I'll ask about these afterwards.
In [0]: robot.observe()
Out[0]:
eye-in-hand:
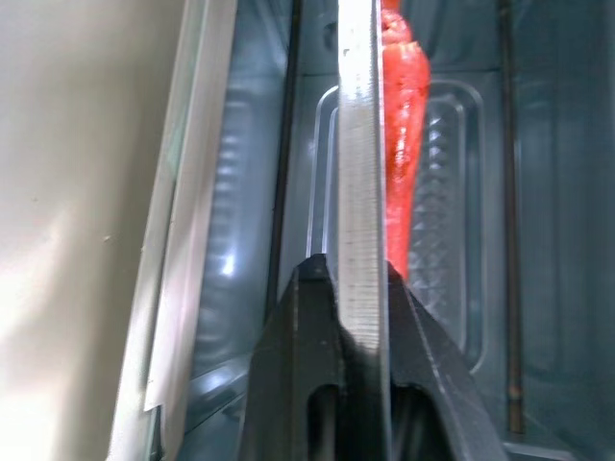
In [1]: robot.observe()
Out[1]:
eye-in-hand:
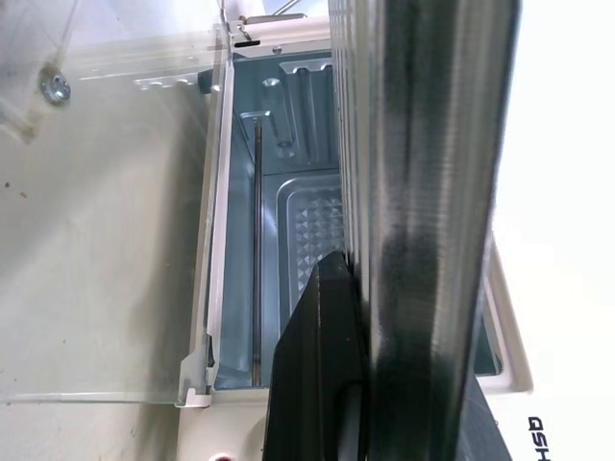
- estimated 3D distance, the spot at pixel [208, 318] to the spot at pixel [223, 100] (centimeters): 15.6
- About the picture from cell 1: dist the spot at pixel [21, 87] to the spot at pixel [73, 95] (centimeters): 4.0
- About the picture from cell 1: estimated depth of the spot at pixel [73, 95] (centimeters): 20.4
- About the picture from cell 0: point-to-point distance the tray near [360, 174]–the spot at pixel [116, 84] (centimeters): 12.2
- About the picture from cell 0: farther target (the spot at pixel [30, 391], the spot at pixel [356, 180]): spot at pixel [30, 391]
